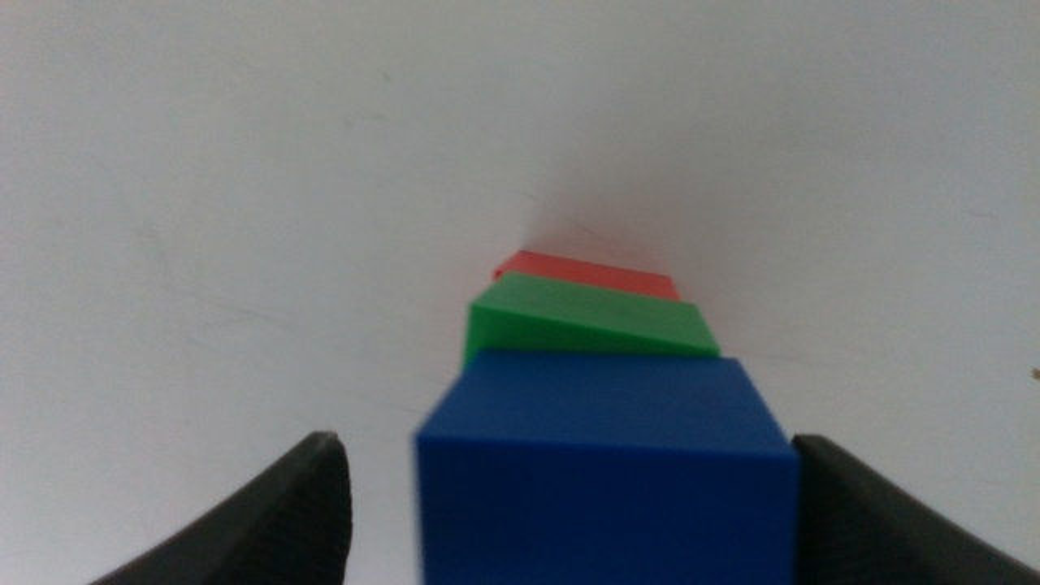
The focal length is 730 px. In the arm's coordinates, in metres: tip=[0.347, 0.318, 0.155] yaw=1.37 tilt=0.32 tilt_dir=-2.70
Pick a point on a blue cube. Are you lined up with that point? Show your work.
Blue cube: pixel (608, 462)
Going straight down, the gripper lands at: (560, 486)
Gap right in the picture ≈ 0.009 m
Gap up in the picture ≈ 0.007 m
Picture right, in the arm's axes = (cos(yaw), sin(yaw)) = (cos(1.37), sin(1.37)) = (0.199, 0.980)
Picture up, in the arm's axes = (-sin(yaw), cos(yaw)) = (-0.980, 0.199)
Move = gap right × picture right + gap up × picture up = 0.009 × (0.199, 0.980) + 0.007 × (-0.980, 0.199) = (-0.005, 0.010) m
New position = tip + move = (0.347, 0.318) + (-0.005, 0.010) = (0.342, 0.328) m
Length of the move = √((-0.005)² + 0.010²) = 0.011 m
Lined up (within 0.02 m)? 0.011 < 0.02, so yes
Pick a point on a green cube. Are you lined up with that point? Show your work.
Green cube: pixel (537, 314)
Going straight down, the gripper lands at: (560, 486)
Gap right in the picture ≈ -0.012 m
Gap up in the picture ≈ 0.022 m
Picture right, in the arm's axes = (cos(yaw), sin(yaw)) = (cos(1.37), sin(1.37)) = (0.199, 0.980)
Picture up, in the arm's axes = (-sin(yaw), cos(yaw)) = (-0.980, 0.199)
Move = gap right × picture right + gap up × picture up = -0.012 × (0.199, 0.980) + 0.022 × (-0.980, 0.199) = (-0.024, -0.007) m
New position = tip + move = (0.347, 0.318) + (-0.024, -0.007) = (0.323, 0.311) m
Length of the move = √((-0.024)² + (-0.007)²) = 0.025 m
Lined up (within 0.02 m)? 0.025 ≥ 0.02, so no
